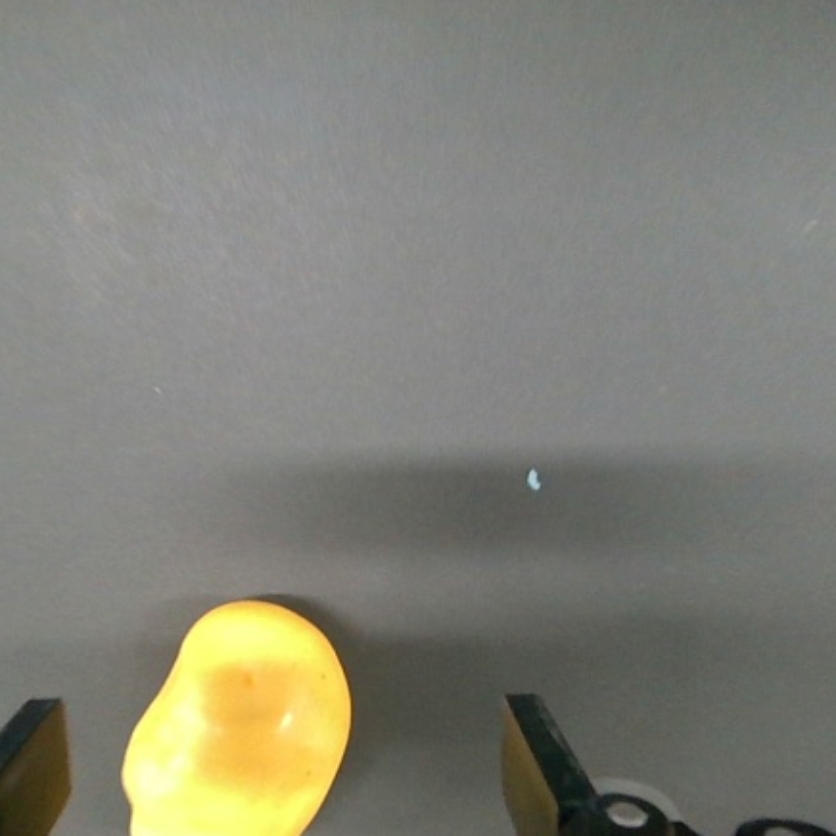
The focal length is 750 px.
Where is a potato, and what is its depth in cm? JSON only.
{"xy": [238, 741], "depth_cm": 22.0}
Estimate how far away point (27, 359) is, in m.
0.249
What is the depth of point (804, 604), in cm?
25.7
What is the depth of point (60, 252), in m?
0.244
